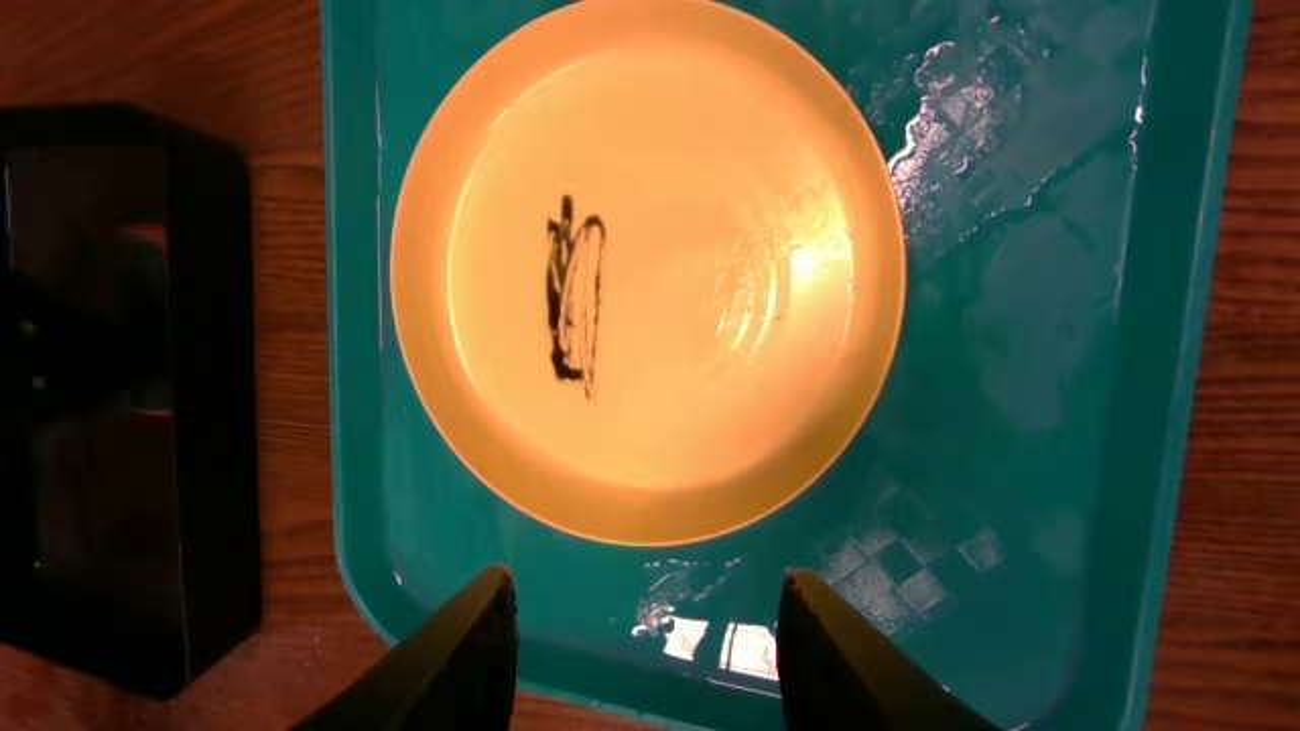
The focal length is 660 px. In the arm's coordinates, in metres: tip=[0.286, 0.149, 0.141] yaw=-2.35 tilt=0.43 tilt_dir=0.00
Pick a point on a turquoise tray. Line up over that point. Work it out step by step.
Turquoise tray: at (982, 524)
Where the gripper would land: (773, 415)
Gap right in the image ≈ 0.069 m
Gap up in the image ≈ -0.033 m
Image right, in the arm's axes = (cos(yaw), sin(yaw)) = (cos(-2.35), sin(-2.35)) = (-0.703, -0.711)
Image up, in the arm's axes = (-sin(yaw), cos(yaw)) = (0.711, -0.703)
Move = gap right * image right + gap up * image up = 0.069 * (-0.703, -0.711) + (-0.033) * (0.711, -0.703) = (-0.072, -0.026) m
Target = tip + move = (0.286, 0.149) + (-0.072, -0.026) = (0.214, 0.123) m
Distance to move = sqrt((-0.072)^2 + (-0.026)^2) = 0.077 m
Already lined up (within 0.02 m)? 0.077 >= 0.02, so no
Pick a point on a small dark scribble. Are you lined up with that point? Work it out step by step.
Small dark scribble: at (575, 242)
Where the gripper would land: (773, 415)
Gap right in the image ≈ -0.075 m
Gap up in the image ≈ 0.060 m
Image right, in the arm's axes = (cos(yaw), sin(yaw)) = (cos(-2.35), sin(-2.35)) = (-0.703, -0.711)
Image up, in the arm's axes = (-sin(yaw), cos(yaw)) = (0.711, -0.703)
Move = gap right * image right + gap up * image up = -0.075 * (-0.703, -0.711) + 0.060 * (0.711, -0.703) = (0.095, 0.011) m
Target = tip + move = (0.286, 0.149) + (0.095, 0.011) = (0.381, 0.160) m
Distance to move = sqrt(0.095^2 + 0.011^2) = 0.096 m
Lined up (within 0.02 m)? 0.096 >= 0.02, so no
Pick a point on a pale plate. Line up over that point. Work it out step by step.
Pale plate: at (646, 226)
Where the gripper would land: (773, 415)
Gap right in the image ≈ -0.047 m
Gap up in the image ≈ 0.066 m
Image right, in the arm's axes = (cos(yaw), sin(yaw)) = (cos(-2.35), sin(-2.35)) = (-0.703, -0.711)
Image up, in the arm's axes = (-sin(yaw), cos(yaw)) = (0.711, -0.703)
Move = gap right * image right + gap up * image up = -0.047 * (-0.703, -0.711) + 0.066 * (0.711, -0.703) = (0.080, -0.013) m
Target = tip + move = (0.286, 0.149) + (0.080, -0.013) = (0.366, 0.136) m
Distance to move = sqrt(0.080^2 + (-0.013)^2) = 0.081 m
Already lined up (within 0.02 m)? 0.081 >= 0.02, so no
